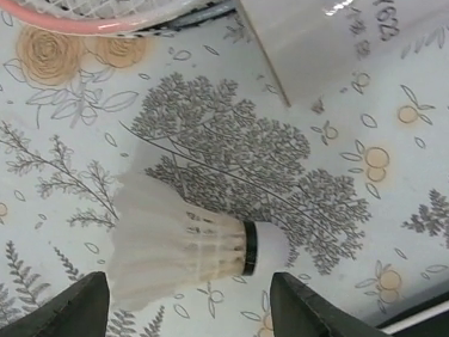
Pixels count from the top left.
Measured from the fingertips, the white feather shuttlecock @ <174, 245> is 0.072 metres away.
